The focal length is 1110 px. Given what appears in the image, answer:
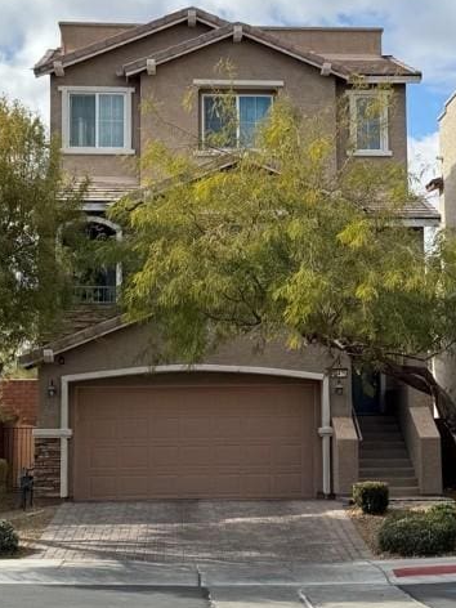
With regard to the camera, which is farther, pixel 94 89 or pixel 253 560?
pixel 94 89

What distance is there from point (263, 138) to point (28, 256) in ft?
13.1

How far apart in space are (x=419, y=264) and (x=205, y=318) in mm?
3224

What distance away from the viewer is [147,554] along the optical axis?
17066 millimetres

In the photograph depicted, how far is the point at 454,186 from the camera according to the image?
30175 millimetres

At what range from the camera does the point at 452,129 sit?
30.5 meters

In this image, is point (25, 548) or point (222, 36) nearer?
point (25, 548)

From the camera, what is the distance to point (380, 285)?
14588mm

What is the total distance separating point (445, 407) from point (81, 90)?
11.7 metres

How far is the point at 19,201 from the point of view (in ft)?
55.4

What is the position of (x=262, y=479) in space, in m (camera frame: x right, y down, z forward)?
(0.68, 3.51, 22.30)

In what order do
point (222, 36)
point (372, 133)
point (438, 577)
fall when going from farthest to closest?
point (222, 36) → point (372, 133) → point (438, 577)

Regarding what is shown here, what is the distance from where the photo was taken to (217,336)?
16.9m

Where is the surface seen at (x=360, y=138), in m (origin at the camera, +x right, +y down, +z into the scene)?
(2.26, -2.84, 18.93)

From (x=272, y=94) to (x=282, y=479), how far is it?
8404 mm

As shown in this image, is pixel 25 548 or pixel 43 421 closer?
pixel 25 548

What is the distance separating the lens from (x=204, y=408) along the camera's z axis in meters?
22.5

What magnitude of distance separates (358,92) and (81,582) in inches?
404

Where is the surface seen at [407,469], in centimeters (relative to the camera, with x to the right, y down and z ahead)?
(362, 333, 2240)

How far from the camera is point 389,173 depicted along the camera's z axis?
16.5 meters

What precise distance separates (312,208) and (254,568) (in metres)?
5.24

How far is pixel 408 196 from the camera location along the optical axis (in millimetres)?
16421

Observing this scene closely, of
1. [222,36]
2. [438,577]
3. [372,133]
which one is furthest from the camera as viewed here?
[222,36]
